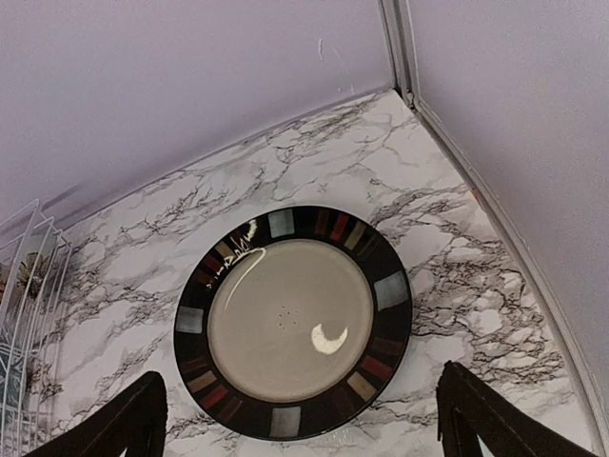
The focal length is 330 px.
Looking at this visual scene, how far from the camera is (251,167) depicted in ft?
1.448

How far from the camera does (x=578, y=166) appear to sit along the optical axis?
7.12 inches

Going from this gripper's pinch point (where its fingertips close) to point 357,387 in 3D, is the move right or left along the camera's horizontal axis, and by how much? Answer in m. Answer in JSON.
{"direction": "right", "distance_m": 0.045}

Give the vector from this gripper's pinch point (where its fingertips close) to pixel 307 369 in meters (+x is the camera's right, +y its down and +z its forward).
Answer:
(0.008, 0.068, 0.161)

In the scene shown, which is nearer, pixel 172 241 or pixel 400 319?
pixel 400 319

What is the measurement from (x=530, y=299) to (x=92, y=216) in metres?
0.653

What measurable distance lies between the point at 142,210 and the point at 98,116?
0.164 m

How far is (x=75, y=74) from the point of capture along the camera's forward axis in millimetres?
357

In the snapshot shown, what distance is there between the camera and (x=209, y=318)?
12.13 inches

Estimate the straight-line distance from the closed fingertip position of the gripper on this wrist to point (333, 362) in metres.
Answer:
0.171

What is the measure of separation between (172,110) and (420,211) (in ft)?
1.210

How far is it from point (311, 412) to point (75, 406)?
31.6 centimetres

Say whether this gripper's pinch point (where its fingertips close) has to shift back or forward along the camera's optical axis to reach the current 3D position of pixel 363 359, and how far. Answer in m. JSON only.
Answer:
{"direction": "forward", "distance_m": 0.147}

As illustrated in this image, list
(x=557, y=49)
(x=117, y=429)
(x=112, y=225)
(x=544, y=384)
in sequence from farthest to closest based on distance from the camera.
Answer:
(x=112, y=225), (x=544, y=384), (x=557, y=49), (x=117, y=429)

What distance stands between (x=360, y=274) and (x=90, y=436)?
253 mm

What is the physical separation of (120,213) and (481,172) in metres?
0.539

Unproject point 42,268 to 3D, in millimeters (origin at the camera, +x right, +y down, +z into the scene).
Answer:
(-375, 62, 381)

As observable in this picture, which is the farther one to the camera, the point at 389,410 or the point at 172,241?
the point at 172,241

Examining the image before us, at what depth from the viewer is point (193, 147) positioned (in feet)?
1.639

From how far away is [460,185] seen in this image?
12.59 inches

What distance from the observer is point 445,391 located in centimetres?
8.8

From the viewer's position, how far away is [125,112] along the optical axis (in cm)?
42.5

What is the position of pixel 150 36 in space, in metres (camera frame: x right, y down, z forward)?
(-0.191, -0.247, 0.352)

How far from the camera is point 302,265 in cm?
31.5

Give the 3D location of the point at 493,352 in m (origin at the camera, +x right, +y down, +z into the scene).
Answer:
(0.160, 0.103, 0.220)

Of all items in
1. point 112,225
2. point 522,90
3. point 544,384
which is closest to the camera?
point 544,384
